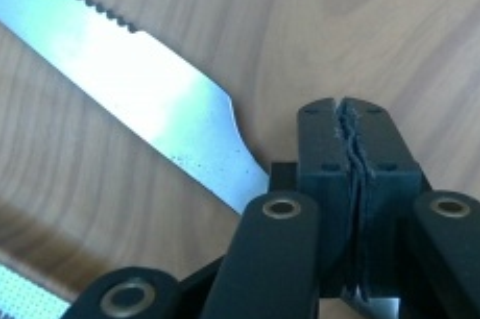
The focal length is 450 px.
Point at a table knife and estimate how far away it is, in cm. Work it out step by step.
Location: (147, 82)
Edge pixels: (52, 65), (99, 6)
Span in the image = sqrt((99 - 52)**2 + (65 - 6)**2) = 75 px
True span ~ 1.8 cm
Distance from the camera = focal length * true span / span in the image = 450 * 1.8 / 75 = 10.8 cm
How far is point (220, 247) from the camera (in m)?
0.110
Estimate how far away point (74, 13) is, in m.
0.111
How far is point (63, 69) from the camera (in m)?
0.110
